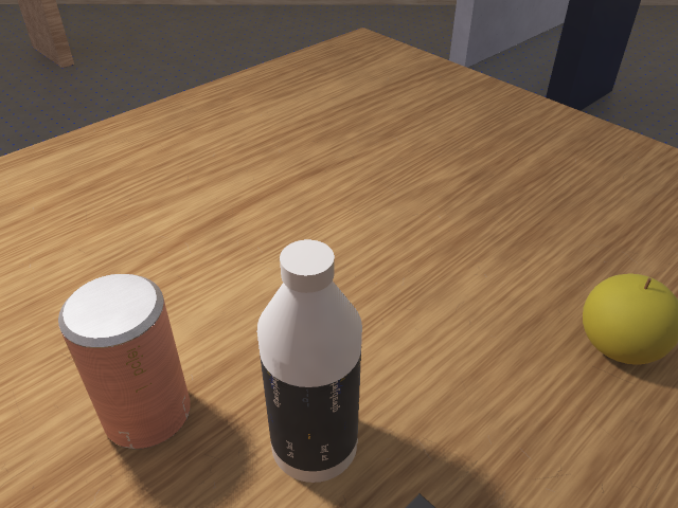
<question>How far away does the can at (x=127, y=359) sit from the point where this was shot (millimeters)? Reply in plain English.</question>
<answer>Close to 385 millimeters.</answer>
<question>How far away does the bottle at (x=310, y=366) sit from the point where this was shot (millimeters)? Reply in plain English.</question>
<answer>Close to 348 millimeters.</answer>
<question>How far away does the spot at (x=674, y=312) sit from the point where this was shot (millimeters)? Reply in plain English.</question>
<answer>Close to 475 millimeters.</answer>
